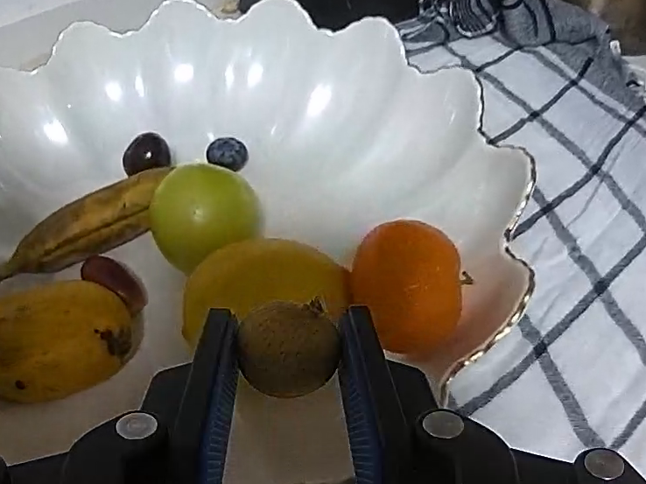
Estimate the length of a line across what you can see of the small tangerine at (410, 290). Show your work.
True size ≈ 4.2 cm
Endpoints: (349, 273), (463, 306)
Size in pixels = √((463 − 349)² + (306 − 273)²) = 119 px
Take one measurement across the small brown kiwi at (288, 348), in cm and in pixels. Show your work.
True size ≈ 2.1 cm
Endpoints: (282, 301), (295, 398)
Size in pixels = √((295 − 282)² + (398 − 301)²) = 98 px
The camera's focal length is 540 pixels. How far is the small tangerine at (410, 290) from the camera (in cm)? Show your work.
Depth = focal length × true size / size in pixels = 540 × 4.2 / 119 = 19.1 cm
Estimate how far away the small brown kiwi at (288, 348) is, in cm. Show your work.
Depth = focal length × true size / size in pixels = 540 × 2.1 / 98 = 11.6 cm
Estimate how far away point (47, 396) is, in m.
0.178
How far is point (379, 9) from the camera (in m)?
0.402
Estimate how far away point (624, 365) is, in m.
0.203
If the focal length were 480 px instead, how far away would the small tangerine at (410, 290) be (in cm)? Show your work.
Depth = focal length × true size / size in pixels = 480 × 4.2 / 119 = 16.9 cm
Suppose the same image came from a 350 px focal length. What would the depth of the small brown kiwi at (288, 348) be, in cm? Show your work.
Depth = focal length × true size / size in pixels = 350 × 2.1 / 98 = 7.5 cm
